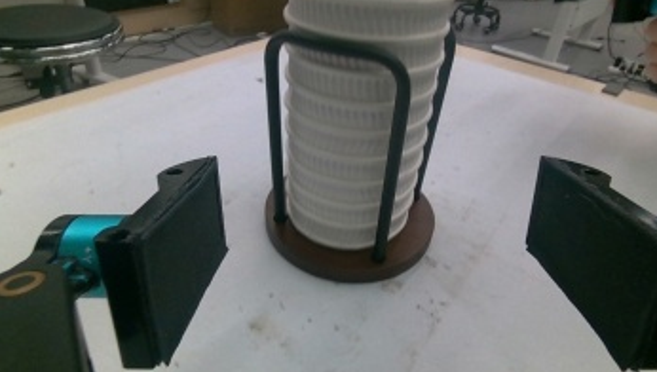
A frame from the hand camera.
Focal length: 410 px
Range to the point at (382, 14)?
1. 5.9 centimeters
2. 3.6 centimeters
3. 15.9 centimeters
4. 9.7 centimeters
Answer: 3
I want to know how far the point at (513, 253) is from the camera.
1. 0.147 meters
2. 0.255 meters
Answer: 2
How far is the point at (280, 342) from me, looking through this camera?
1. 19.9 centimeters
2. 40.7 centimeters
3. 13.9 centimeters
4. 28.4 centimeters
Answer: 1
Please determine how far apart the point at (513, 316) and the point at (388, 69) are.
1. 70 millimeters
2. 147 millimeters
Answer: 2
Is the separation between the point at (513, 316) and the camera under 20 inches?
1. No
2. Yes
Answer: 2
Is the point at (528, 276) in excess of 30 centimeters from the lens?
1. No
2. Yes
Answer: 1
